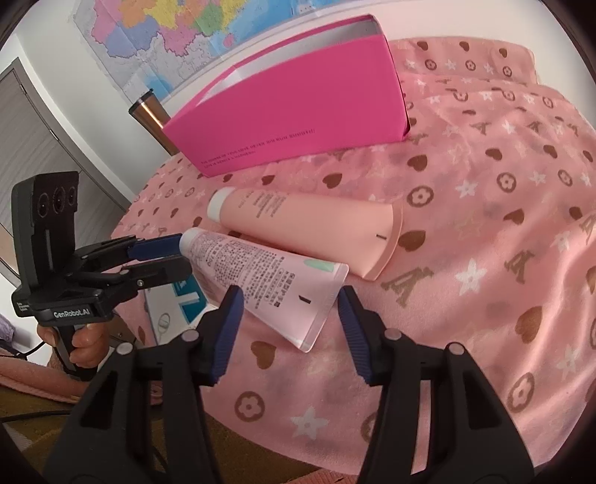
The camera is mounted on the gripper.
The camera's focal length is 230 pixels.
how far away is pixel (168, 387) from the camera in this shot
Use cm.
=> approx. 5.0 cm
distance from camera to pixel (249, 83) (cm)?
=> approx. 17.8 cm
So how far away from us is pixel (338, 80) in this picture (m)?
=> approx. 0.157 m
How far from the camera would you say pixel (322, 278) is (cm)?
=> approx. 12.5 cm
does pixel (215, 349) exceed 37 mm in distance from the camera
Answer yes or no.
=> yes
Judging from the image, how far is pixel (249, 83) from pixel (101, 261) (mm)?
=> approx. 215 mm
